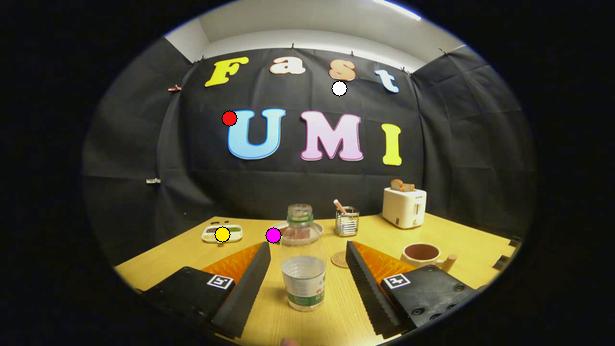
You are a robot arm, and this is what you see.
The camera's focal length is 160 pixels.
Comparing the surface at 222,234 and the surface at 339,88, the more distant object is the surface at 339,88.
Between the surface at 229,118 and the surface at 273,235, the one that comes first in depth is the surface at 273,235.
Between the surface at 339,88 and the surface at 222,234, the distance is 102.4 cm.
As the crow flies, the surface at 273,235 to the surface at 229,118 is 65.9 cm.
